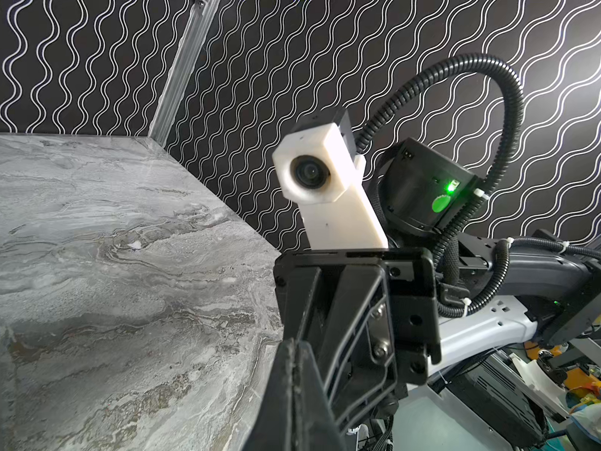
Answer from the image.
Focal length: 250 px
> Could you estimate how far the point at (208, 61) is from the camera? Answer in a sentence.
I'd estimate 673 mm.
> Could you estimate how far the point at (583, 111) is from the camera? Answer in a sentence.
I'd estimate 456 mm.
> Could you estimate how far the point at (548, 253) is from the camera? Answer in a sentence.
I'd estimate 308 mm.
> Could you estimate how far the point at (471, 330) is from the camera? Answer in a sentence.
I'd estimate 351 mm.
> Could you estimate how far the point at (539, 72) is from the camera? Answer in a sentence.
I'd estimate 457 mm.
> Could you estimate how far the point at (295, 102) is from the camera? Answer in a sentence.
I'd estimate 616 mm.
> The point at (230, 211) — depth? Answer in a sentence.
That's 692 mm.
> Please compute the straight-line distance between the point at (539, 72) and the point at (583, 111). Tell me briefly.
Straight line: 102 mm.
